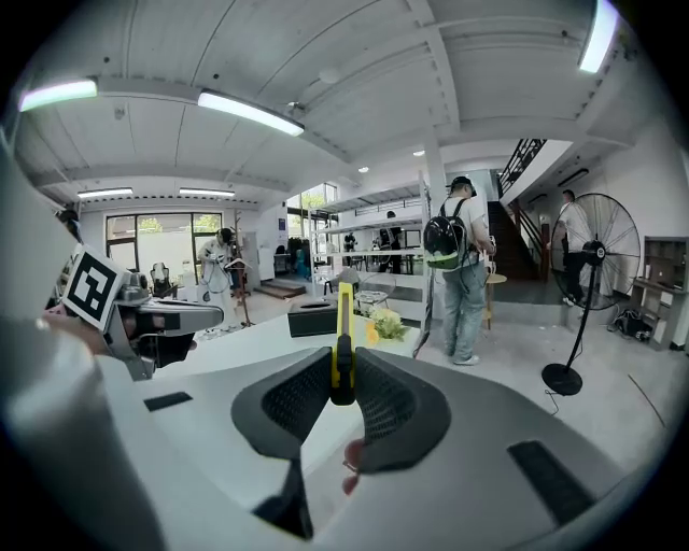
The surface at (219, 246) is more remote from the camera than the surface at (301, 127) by 1.6 feet.
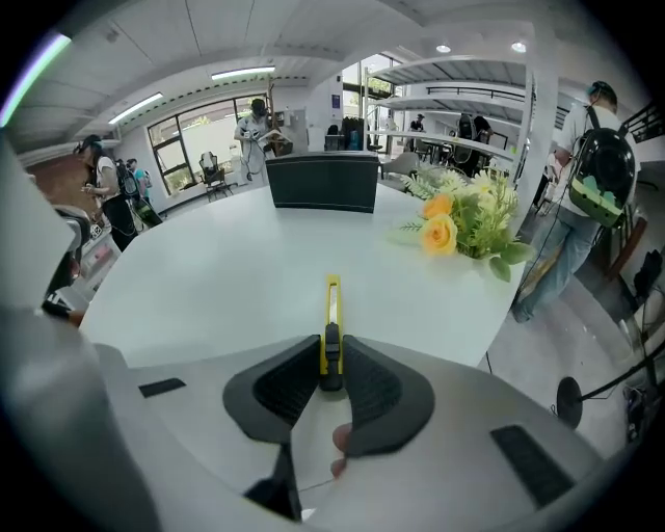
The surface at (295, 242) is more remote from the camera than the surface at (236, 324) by 0.3 feet.
